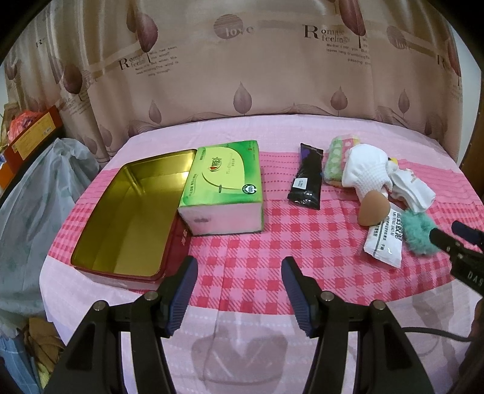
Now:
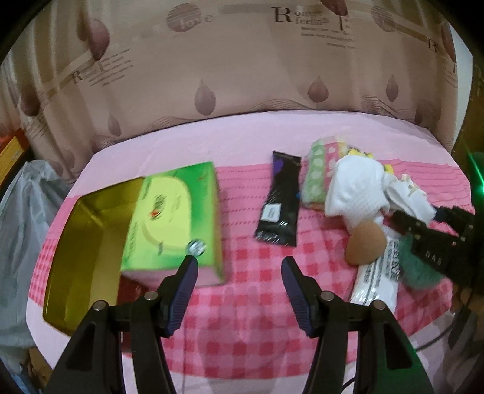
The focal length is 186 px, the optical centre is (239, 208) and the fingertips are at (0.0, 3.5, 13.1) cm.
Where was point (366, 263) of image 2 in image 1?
[375, 224]
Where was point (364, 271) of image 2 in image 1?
[373, 229]
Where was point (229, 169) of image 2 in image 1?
[264, 154]
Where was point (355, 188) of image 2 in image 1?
[364, 166]
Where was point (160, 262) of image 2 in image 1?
[219, 198]
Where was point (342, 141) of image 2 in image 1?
[357, 138]
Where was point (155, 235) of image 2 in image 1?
[213, 182]
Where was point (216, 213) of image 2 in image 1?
[260, 174]
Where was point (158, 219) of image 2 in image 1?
[217, 171]
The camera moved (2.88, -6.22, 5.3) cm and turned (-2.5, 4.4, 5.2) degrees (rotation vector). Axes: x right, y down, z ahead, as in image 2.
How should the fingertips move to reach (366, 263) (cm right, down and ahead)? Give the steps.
Same point in image 1: (375, 224)
Lens distortion: too large to triangulate
Depth by eye ≈ 15.8 cm
Right of the camera ≈ 13.6 cm
Down from the camera ≈ 5.9 cm
From the fingertips = (right, down, depth) − fingertips = (13.6, 5.9, 15.8) − (0.0, 3.5, 13.1) = (13.6, 2.4, 2.7) cm
Would closing now pinch that exact spot? no
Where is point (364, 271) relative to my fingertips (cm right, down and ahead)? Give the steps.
Same point in image 1: (373, 229)
Lens distortion: too large to triangulate
Depth by eye ≈ 15.3 cm
Right of the camera ≈ 13.0 cm
Down from the camera ≈ 6.6 cm
From the fingertips = (right, down, depth) − fingertips = (13.0, 6.6, 15.3) − (0.0, 3.5, 13.1) = (13.0, 3.1, 2.2) cm
Would closing now pinch that exact spot? no
